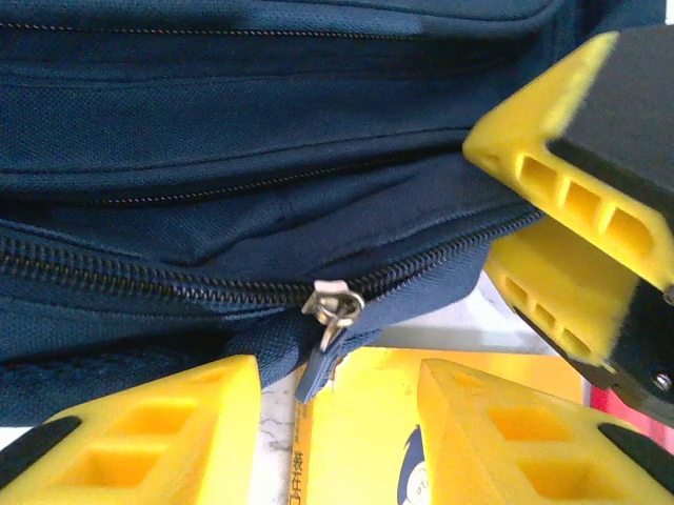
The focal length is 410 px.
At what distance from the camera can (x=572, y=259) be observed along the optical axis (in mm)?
134

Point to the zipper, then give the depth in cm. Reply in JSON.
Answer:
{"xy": [158, 280], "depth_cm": 8.4}

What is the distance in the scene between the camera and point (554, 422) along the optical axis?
65 millimetres

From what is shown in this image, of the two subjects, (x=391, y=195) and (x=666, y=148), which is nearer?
(x=666, y=148)

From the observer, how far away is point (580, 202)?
8.9cm

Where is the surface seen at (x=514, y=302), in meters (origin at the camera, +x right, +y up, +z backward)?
(0.063, -0.018, -0.144)

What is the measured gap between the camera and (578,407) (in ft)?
0.227

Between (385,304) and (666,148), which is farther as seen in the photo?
(385,304)

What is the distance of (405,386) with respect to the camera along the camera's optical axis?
6.45 inches

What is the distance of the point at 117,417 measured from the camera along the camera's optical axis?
65 mm

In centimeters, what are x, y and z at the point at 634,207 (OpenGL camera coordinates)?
(5.6, 0.8, -7.6)

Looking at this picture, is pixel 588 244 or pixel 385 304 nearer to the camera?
pixel 385 304

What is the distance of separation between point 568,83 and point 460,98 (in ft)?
0.162

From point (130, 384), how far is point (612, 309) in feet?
0.440

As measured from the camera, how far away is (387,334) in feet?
0.596

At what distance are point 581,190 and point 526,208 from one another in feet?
0.062

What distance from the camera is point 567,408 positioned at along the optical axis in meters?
0.069
